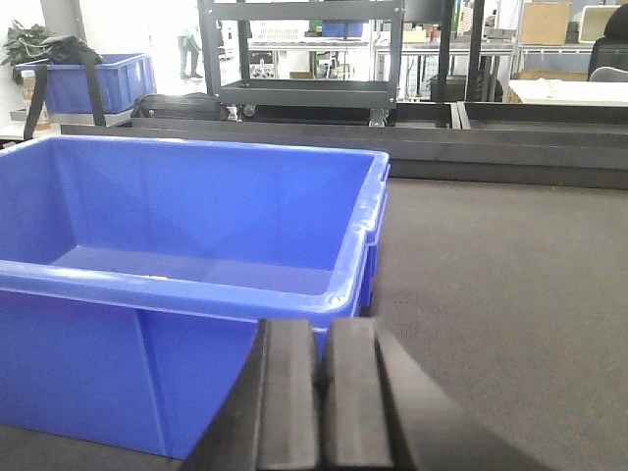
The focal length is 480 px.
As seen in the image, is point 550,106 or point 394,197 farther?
point 550,106

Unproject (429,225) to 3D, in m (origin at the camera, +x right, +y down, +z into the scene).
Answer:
(0.193, 0.006, 0.803)

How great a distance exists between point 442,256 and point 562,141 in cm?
62.4

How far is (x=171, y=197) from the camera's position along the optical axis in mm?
664

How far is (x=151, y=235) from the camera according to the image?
2.276 feet

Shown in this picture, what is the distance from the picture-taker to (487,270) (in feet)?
2.170

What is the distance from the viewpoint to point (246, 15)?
1.648 m

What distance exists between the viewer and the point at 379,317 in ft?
1.853

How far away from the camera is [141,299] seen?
30.7 cm

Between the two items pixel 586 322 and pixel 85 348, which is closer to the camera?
pixel 85 348

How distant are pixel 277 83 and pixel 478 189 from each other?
43.86 inches

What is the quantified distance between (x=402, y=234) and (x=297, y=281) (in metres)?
0.227

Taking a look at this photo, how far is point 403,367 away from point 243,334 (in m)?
0.230

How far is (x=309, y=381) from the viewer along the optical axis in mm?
89

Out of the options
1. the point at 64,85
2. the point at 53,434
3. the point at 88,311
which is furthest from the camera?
the point at 64,85

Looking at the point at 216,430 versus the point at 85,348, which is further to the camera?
the point at 85,348

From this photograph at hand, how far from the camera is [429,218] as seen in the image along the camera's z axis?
828 millimetres

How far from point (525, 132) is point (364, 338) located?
1.115 metres

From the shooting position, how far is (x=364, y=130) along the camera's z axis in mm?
1120

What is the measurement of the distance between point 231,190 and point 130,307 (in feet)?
1.109

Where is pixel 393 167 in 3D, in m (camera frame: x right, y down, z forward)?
(0.170, -0.114, 1.013)

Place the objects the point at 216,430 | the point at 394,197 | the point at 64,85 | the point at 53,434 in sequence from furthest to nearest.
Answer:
the point at 64,85
the point at 394,197
the point at 53,434
the point at 216,430

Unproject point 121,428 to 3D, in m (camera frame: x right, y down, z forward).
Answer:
(-0.151, 0.163, 0.384)
